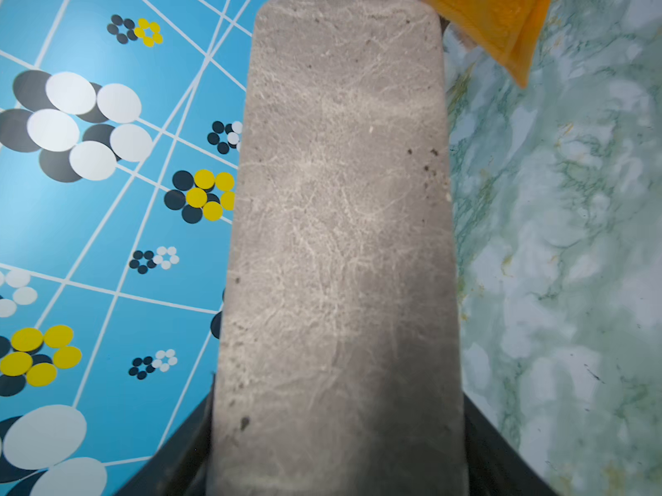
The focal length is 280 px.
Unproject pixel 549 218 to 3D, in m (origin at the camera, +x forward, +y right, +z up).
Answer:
(0.273, 0.217, 0.028)

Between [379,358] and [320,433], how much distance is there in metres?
0.02

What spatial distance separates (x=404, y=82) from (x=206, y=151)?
49.6 centimetres

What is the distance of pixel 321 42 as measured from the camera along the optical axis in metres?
0.09

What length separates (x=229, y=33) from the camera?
490 mm

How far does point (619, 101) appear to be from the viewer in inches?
9.90

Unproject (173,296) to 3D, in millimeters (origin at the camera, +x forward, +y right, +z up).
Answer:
(502, -281, -79)

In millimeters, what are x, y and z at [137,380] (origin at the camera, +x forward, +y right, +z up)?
(491, -332, -212)

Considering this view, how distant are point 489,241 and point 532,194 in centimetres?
6.2

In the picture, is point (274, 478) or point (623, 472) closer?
point (274, 478)

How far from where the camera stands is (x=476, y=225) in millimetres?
337

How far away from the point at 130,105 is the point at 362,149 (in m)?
0.52

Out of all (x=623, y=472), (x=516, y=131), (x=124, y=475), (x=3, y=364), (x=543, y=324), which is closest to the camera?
(x=124, y=475)

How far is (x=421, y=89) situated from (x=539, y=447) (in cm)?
28.4

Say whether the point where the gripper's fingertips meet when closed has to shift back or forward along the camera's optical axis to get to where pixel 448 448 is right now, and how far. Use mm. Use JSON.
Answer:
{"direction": "back", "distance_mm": 26}

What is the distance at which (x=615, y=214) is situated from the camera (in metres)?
0.23

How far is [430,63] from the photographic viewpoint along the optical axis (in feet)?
0.29

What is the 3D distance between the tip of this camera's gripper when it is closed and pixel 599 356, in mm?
241

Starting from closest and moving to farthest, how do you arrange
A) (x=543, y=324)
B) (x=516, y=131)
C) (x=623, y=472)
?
(x=623, y=472) → (x=543, y=324) → (x=516, y=131)

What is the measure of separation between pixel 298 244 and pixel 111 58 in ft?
1.79

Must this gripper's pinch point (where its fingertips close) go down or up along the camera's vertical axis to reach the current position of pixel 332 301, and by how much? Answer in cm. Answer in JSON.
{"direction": "up", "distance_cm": 3.3}

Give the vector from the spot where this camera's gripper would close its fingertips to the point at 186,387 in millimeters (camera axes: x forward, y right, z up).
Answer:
(435, -269, -196)

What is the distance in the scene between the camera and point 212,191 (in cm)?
51.3

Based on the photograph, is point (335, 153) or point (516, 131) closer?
point (335, 153)

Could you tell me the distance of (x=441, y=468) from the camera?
2.80 inches

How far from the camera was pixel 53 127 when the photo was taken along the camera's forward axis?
1.296 feet

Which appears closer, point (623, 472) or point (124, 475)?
point (124, 475)
